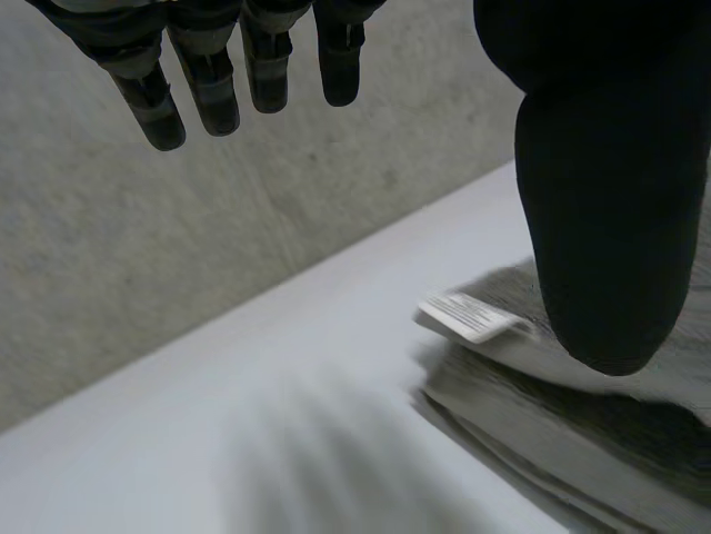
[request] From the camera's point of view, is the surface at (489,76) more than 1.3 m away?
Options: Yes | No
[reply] No
